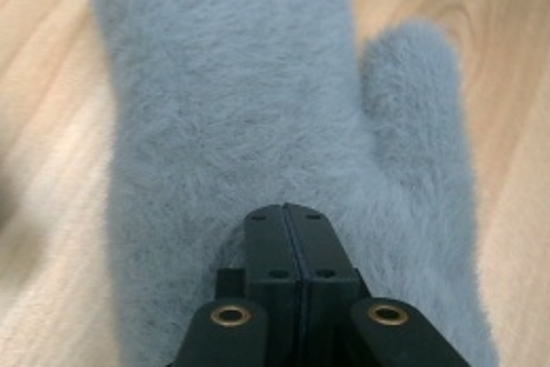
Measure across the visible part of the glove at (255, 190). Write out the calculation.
True size ~ 10.2 cm
Edges: (110, 190), (470, 190)
Apparent size = 470 - 110 = 360 px
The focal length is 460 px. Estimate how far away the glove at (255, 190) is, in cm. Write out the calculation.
Depth = focal length * true size / apparent size = 460 * 10.2 / 360 = 13.0 cm
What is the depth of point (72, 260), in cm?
12.6
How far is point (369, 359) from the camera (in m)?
0.07
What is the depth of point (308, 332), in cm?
8.2
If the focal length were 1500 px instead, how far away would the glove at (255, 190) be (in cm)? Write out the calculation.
Depth = focal length * true size / apparent size = 1500 * 10.2 / 360 = 42.5 cm
